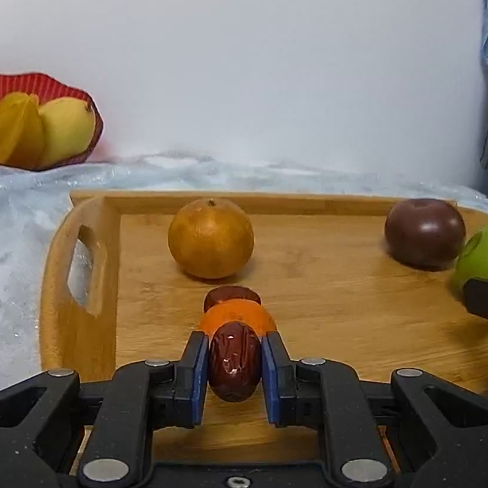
Panning which way, left or right, would be sensible if you want the dark purple fruit seen at column 425, row 233 centred in the shot? Answer in JSON.
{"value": "right"}
With columns numbered from the right edge, is the column shift that would bring the dark purple fruit seen at column 425, row 233 to the centre positive or negative? Answer in JSON.
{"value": "positive"}
